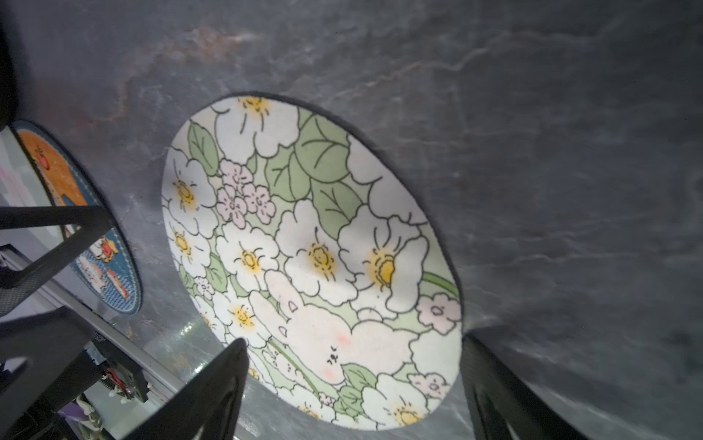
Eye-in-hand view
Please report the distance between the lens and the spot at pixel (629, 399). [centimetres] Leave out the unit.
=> 7.6
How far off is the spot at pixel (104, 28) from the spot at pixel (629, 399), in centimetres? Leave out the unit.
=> 24.4
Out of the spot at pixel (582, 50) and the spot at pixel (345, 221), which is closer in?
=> spot at pixel (582, 50)
